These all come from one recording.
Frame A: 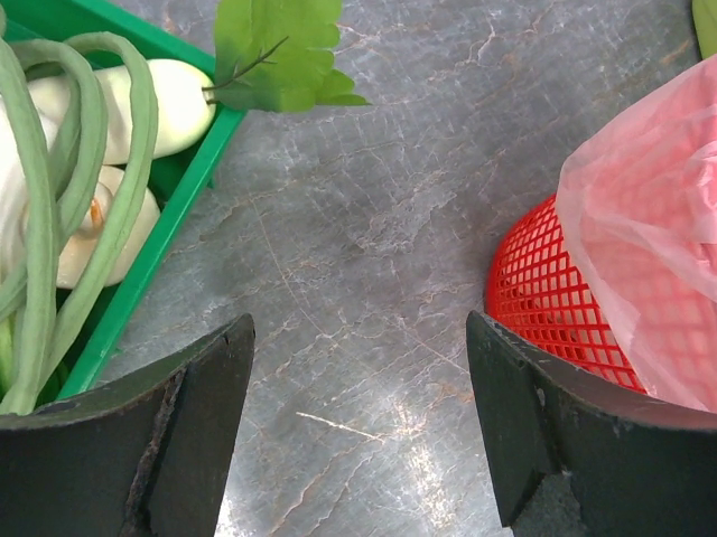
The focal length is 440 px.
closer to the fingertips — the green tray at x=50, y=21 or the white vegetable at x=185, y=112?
the white vegetable
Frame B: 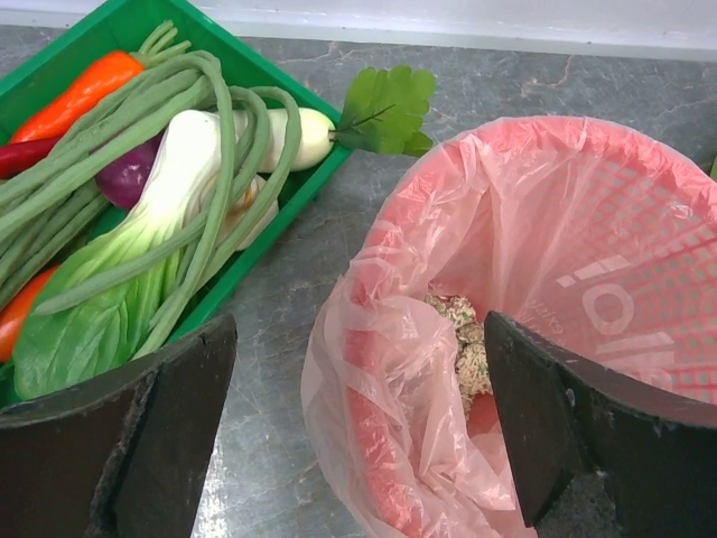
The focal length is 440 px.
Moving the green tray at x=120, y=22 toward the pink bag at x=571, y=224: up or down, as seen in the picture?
down
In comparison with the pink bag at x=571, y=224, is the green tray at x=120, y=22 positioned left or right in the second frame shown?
left
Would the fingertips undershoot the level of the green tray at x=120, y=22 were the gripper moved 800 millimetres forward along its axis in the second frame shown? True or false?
false
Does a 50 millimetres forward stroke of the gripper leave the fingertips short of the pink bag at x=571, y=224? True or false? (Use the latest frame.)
true
